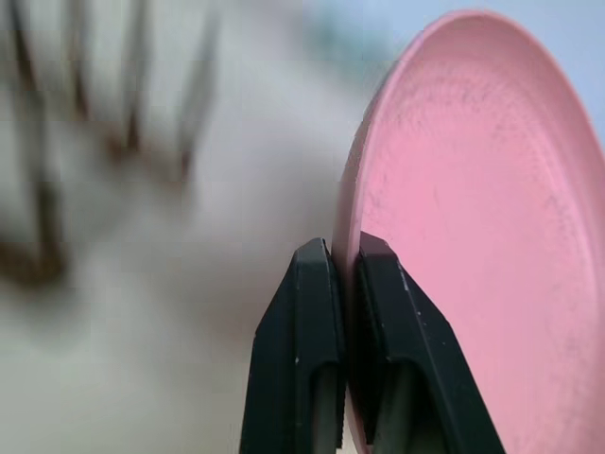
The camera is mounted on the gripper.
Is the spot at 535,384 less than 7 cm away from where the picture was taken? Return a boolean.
False
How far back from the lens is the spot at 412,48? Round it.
About 11 cm
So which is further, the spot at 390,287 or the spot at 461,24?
The spot at 461,24
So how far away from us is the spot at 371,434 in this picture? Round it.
About 7 cm
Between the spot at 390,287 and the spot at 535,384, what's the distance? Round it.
About 13 cm
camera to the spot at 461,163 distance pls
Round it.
About 15 cm
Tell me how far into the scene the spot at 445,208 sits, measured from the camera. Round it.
About 14 cm
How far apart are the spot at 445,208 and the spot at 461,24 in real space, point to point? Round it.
About 7 cm
